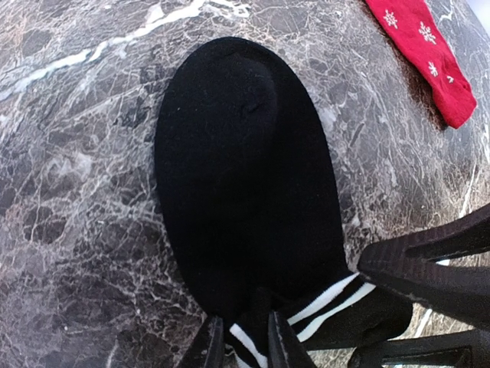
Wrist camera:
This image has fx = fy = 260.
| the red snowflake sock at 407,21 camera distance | 5.7 inches. |
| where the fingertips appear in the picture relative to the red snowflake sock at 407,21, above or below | Below. |
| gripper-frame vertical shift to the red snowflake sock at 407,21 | Up 5.6 inches. |
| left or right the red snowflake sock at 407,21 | Right. |
